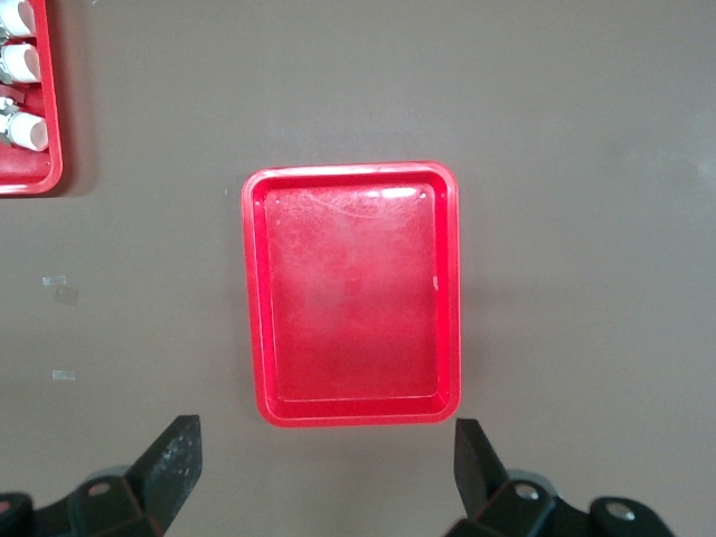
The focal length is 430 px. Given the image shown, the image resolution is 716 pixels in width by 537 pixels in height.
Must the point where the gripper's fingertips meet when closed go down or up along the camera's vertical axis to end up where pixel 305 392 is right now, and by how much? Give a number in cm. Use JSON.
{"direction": "down", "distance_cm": 10.6}

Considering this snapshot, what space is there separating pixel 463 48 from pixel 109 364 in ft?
2.05

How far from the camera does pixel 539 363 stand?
1.903 feet

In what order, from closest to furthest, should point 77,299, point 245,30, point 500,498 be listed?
point 500,498 < point 245,30 < point 77,299

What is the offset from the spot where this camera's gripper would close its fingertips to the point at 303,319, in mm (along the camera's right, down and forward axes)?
(-65, 5, 412)

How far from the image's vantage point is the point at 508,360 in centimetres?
58.0

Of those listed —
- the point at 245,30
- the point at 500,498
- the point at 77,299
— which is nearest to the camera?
the point at 500,498

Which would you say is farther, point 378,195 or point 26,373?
point 26,373

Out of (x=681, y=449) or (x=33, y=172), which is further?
(x=681, y=449)

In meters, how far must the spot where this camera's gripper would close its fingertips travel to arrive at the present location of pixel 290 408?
0.44

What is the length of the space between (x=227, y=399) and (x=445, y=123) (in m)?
0.47

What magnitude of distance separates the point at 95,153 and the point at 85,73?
10.0 centimetres

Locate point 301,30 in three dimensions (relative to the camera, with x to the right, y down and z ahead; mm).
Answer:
(-74, -298, 534)

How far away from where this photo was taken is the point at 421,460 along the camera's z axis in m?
0.60

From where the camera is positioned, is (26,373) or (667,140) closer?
(667,140)

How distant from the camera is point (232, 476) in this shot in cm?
60.6

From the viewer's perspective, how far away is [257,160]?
55.4cm

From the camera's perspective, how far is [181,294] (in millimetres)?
577

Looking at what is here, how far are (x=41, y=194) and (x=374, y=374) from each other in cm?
49.9

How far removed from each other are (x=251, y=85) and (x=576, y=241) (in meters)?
0.46

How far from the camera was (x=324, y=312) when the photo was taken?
574 millimetres

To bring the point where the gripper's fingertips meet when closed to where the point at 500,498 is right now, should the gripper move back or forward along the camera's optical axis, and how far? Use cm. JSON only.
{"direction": "back", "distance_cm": 6.0}

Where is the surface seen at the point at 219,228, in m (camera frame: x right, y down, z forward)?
(-0.184, -0.054, 0.565)

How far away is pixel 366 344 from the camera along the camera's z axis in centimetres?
57.9

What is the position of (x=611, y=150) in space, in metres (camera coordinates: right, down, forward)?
(0.318, -0.152, 0.546)

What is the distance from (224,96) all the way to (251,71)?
47 mm

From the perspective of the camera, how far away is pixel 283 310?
575 millimetres
